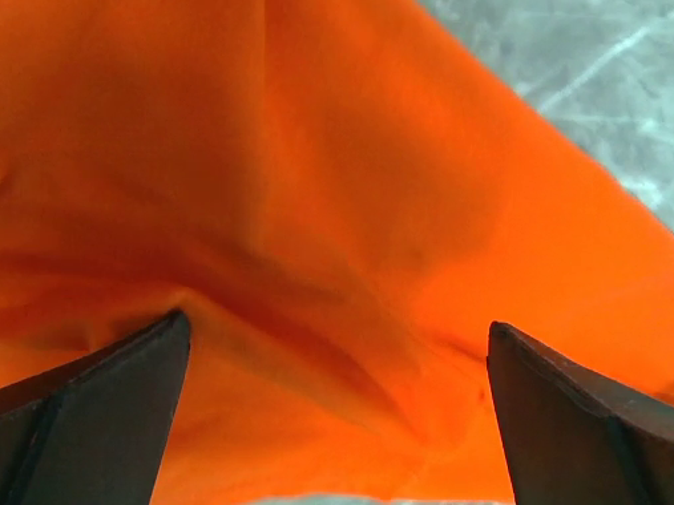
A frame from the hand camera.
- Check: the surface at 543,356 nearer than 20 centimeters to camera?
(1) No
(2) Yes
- (2) Yes
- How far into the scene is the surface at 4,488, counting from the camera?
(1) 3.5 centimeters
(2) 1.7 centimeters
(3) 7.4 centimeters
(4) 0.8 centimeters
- (3) 7.4 centimeters
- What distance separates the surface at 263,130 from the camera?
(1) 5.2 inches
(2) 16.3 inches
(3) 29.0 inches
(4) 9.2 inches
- (1) 5.2 inches
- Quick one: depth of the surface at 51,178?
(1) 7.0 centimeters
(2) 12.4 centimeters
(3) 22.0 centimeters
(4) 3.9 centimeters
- (2) 12.4 centimeters
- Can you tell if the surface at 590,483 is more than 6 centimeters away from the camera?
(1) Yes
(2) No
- (1) Yes
